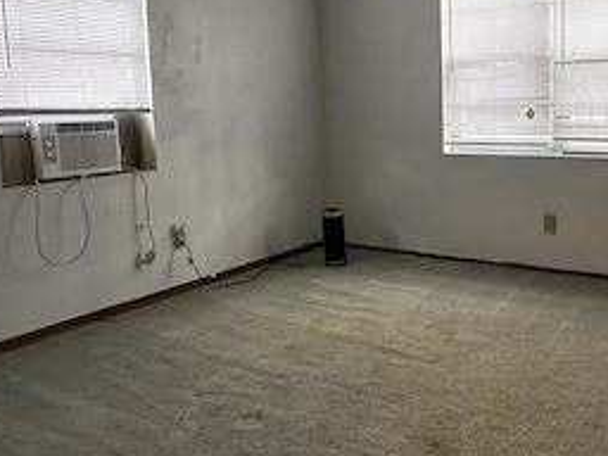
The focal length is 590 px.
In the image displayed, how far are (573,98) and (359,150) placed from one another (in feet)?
5.93

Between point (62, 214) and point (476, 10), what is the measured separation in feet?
9.15

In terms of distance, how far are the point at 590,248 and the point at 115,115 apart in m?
2.99

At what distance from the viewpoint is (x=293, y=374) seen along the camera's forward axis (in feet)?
9.19

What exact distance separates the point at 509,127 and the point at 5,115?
2.86 m

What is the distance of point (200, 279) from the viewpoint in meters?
4.26

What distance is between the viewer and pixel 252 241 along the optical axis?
4550 millimetres

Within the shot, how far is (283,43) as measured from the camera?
4498 mm

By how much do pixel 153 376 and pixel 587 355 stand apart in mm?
1964

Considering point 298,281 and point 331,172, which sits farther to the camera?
point 331,172

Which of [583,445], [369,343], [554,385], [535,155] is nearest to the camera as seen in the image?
[583,445]

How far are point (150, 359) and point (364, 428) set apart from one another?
49.9 inches

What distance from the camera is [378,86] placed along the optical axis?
445 cm

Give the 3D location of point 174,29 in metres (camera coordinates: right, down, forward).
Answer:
(-0.74, -1.26, 3.85)

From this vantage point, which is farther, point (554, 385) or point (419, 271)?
point (419, 271)

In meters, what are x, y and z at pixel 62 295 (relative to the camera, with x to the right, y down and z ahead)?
(-1.18, 0.32, 3.62)

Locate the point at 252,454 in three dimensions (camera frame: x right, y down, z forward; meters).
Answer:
(-0.13, 0.76, 2.24)

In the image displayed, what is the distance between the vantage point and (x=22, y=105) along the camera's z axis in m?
3.36

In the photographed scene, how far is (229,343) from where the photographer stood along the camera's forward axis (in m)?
3.24

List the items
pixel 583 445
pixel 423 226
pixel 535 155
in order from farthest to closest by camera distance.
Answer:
pixel 423 226 > pixel 535 155 > pixel 583 445

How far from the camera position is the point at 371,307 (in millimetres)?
3508

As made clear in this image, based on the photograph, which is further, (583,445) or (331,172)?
(331,172)

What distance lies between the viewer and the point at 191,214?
4.13 metres
